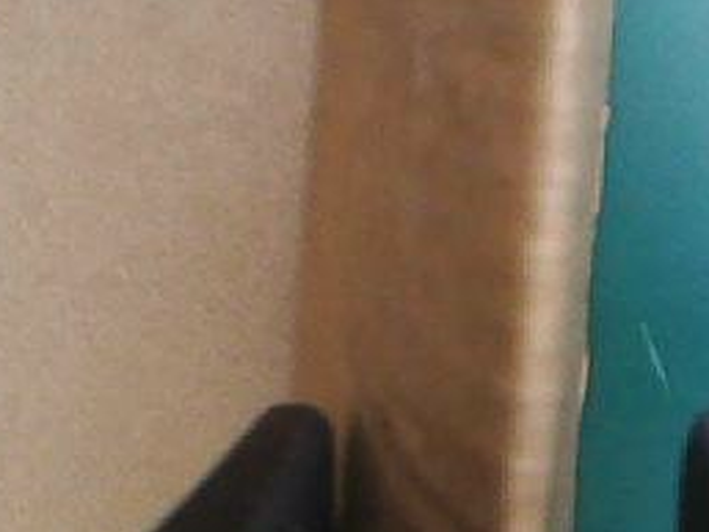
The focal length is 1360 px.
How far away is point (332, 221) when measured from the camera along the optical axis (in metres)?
0.18

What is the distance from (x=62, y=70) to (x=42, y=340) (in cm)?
3.9

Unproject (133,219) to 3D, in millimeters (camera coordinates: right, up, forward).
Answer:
(-31, 7, 196)

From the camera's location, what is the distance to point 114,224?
196 millimetres

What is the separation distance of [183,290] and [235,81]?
3.0 centimetres

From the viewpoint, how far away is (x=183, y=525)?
0.10 m

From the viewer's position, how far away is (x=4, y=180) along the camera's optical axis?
0.20 metres

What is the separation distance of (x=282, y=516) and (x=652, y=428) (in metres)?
0.10

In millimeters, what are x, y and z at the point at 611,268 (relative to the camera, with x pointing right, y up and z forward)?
(35, 0, 183)

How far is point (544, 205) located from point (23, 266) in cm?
12.3

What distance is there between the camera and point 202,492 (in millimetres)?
104

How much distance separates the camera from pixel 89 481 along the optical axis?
0.20m

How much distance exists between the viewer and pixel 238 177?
0.19m

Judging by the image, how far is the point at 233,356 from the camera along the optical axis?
195 mm

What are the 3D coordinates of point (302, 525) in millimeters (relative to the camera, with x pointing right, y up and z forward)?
(-4, -20, 107)

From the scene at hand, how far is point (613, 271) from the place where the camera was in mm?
183

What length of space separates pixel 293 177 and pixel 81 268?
3.4cm
